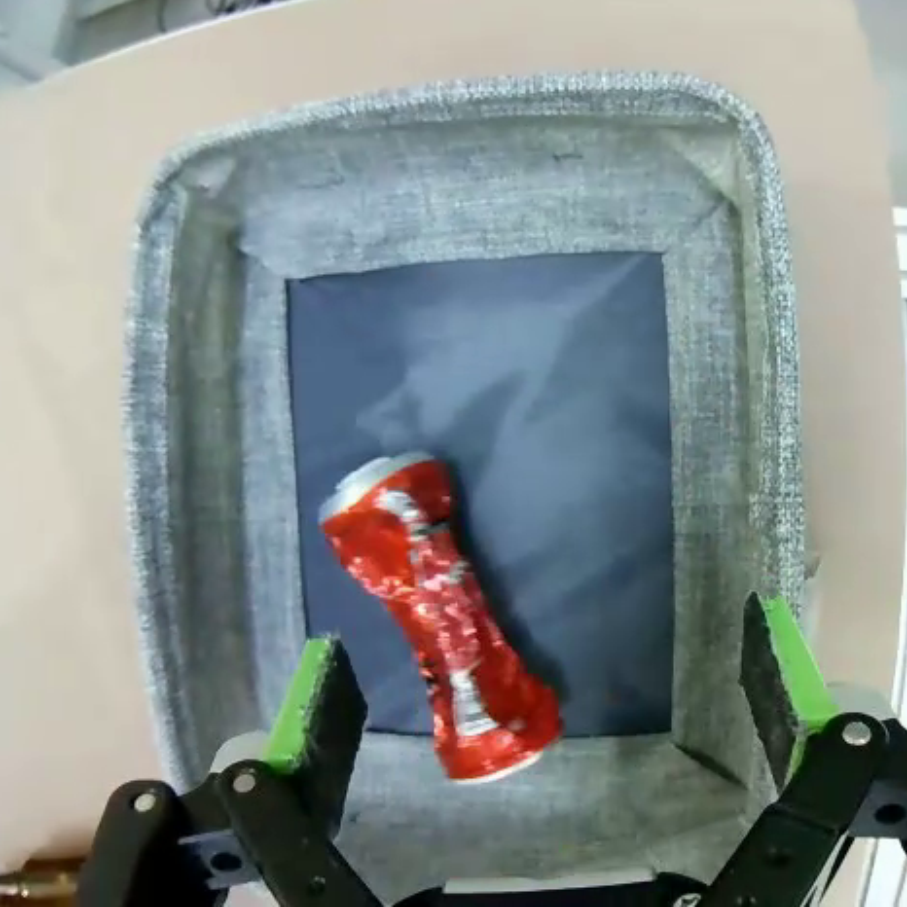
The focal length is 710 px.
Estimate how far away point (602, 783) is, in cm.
27.8
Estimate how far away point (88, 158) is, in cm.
32.0
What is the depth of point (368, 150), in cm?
24.8
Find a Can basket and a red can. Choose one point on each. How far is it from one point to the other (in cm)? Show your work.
Can basket: pixel (160, 460), depth ≈ 23.4 cm
Red can: pixel (442, 619), depth ≈ 24.8 cm
Offset in the image plane ≈ 11.7 cm
Depth offset = 24.8 − 23.4 = 1.4 cm
Straight-line distance = √(offset in the image plane² + depth offset²) = √(11.7² + 1.4²) = 11.8 cm
